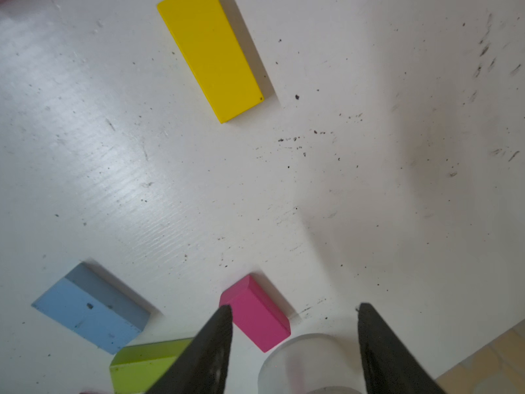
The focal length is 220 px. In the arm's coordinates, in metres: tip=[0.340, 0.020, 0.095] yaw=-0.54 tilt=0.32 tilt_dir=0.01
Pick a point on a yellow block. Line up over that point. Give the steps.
Yellow block: at (197, 21)
Spot straight below the gripper: (263, 227)
Gap right in the picture ~ -0.034 m
Gap up in the picture ~ 0.123 m
Picture right, in the arm's axes = (cos(yaw), sin(yaw)) = (cos(-0.54), sin(-0.54)) = (0.858, -0.514)
Picture up, in the arm's axes = (-sin(yaw), cos(yaw)) = (0.514, 0.858)
Move = gap right * picture right + gap up * picture up = -0.034 * (0.858, -0.514) + 0.123 * (0.514, 0.858) = (0.034, 0.123) m
Target = tip + move = (0.340, 0.020) + (0.034, 0.123) = (0.374, 0.143) m
Length of the move = sqrt(0.034**2 + 0.123**2) = 0.128 m
Lined up already (within 0.02 m)? 0.128 >= 0.02, so no
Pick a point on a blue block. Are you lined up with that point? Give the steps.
Blue block: at (83, 302)
Spot straight below the gripper: (263, 227)
Gap right in the picture ~ -0.121 m
Gap up in the picture ~ -0.031 m
Picture right, in the arm's axes = (cos(yaw), sin(yaw)) = (cos(-0.54), sin(-0.54)) = (0.858, -0.514)
Picture up, in the arm's axes = (-sin(yaw), cos(yaw)) = (0.514, 0.858)
Move = gap right * picture right + gap up * picture up = -0.121 * (0.858, -0.514) + (-0.031) * (0.514, 0.858) = (-0.120, 0.036) m
Target = tip + move = (0.340, 0.020) + (-0.120, 0.036) = (0.220, 0.056) m
Length of the move = sqrt((-0.120)**2 + 0.036**2) = 0.125 m
Lined up (within 0.02 m)? 0.125 >= 0.02, so no
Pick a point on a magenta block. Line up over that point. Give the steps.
Magenta block: at (260, 319)
Spot straight below the gripper: (263, 227)
Gap right in the picture ~ -0.008 m
Gap up in the picture ~ -0.066 m
Picture right, in the arm's axes = (cos(yaw), sin(yaw)) = (cos(-0.54), sin(-0.54)) = (0.858, -0.514)
Picture up, in the arm's axes = (-sin(yaw), cos(yaw)) = (0.514, 0.858)
Move = gap right * picture right + gap up * picture up = -0.008 * (0.858, -0.514) + (-0.066) * (0.514, 0.858) = (-0.041, -0.053) m
Target = tip + move = (0.340, 0.020) + (-0.041, -0.053) = (0.299, -0.033) m
Length of the move = sqrt((-0.041)**2 + (-0.053)**2) = 0.067 m
Lined up already (within 0.02 m)? 0.067 >= 0.02, so no
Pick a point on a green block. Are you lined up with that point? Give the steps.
Green block: at (140, 363)
Spot straight below the gripper: (263, 227)
Gap right in the picture ~ -0.099 m
Gap up in the picture ~ -0.088 m
Picture right, in the arm's axes = (cos(yaw), sin(yaw)) = (cos(-0.54), sin(-0.54)) = (0.858, -0.514)
Picture up, in the arm's axes = (-sin(yaw), cos(yaw)) = (0.514, 0.858)
Move = gap right * picture right + gap up * picture up = -0.099 * (0.858, -0.514) + (-0.088) * (0.514, 0.858) = (-0.130, -0.025) m
Target = tip + move = (0.340, 0.020) + (-0.130, -0.025) = (0.210, -0.005) m
Length of the move = sqrt((-0.130)**2 + (-0.025)**2) = 0.132 m
Lined up (within 0.02 m)? 0.132 >= 0.02, so no
